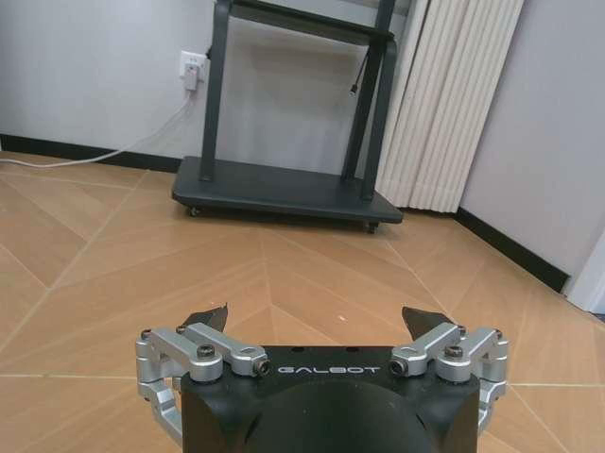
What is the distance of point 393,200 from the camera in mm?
1419

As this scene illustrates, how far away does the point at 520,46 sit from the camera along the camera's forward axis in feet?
4.152

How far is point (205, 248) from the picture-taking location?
905 millimetres

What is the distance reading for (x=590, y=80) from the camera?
1024 millimetres

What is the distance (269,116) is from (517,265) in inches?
39.46

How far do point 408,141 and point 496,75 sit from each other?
37.9 centimetres

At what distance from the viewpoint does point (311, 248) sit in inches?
39.91

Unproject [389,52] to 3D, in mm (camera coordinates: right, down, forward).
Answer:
(286, -551, 1142)

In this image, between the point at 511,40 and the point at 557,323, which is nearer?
the point at 557,323

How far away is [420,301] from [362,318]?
0.611 feet

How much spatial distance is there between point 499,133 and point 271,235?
93.2 cm

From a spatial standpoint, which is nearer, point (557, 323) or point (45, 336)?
point (45, 336)

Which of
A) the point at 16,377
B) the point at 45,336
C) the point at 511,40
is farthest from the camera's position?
the point at 511,40

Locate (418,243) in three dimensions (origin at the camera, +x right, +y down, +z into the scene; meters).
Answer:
(0.393, 0.045, 1.205)

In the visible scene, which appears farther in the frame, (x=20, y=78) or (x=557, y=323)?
(x=20, y=78)

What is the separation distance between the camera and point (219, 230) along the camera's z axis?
1.013 meters

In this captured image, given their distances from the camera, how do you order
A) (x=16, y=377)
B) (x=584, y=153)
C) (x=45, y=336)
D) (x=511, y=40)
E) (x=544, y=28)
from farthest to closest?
1. (x=511, y=40)
2. (x=544, y=28)
3. (x=584, y=153)
4. (x=45, y=336)
5. (x=16, y=377)

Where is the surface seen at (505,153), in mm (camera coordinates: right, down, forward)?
(734, -269, 1298)

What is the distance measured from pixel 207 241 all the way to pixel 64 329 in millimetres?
417

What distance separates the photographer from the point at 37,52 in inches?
47.51

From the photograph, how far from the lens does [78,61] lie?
123.4 centimetres

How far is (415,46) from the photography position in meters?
1.246

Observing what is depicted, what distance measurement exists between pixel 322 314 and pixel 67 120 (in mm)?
1175
